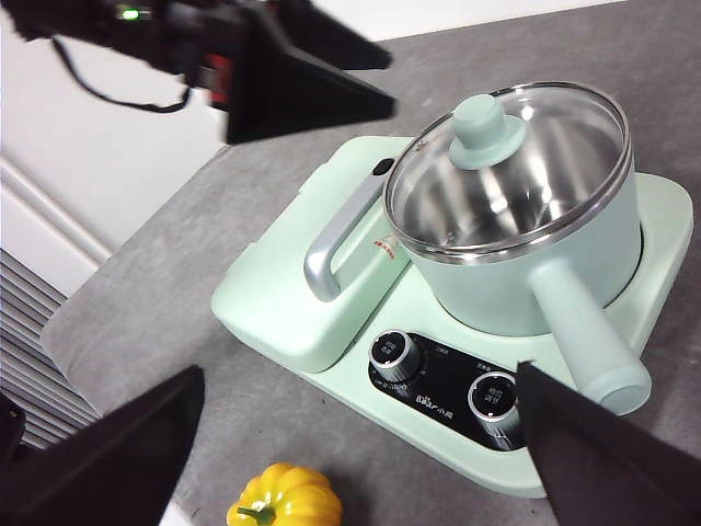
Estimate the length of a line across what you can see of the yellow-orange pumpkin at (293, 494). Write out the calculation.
Real size ≈ 7.0 cm
Endpoints: (241, 494), (335, 494)
Size in pixels = 335 − 241 = 94 px
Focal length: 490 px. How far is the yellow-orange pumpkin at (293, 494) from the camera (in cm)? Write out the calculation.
Depth = focal length × real size ÷ size in pixels = 490 × 7.0 ÷ 94 = 36.5 cm
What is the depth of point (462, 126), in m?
0.298
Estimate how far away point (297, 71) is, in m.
0.257
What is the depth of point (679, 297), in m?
0.355
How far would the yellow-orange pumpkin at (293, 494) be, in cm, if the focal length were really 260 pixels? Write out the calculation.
Depth = focal length × real size ÷ size in pixels = 260 × 7.0 ÷ 94 = 19.4 cm
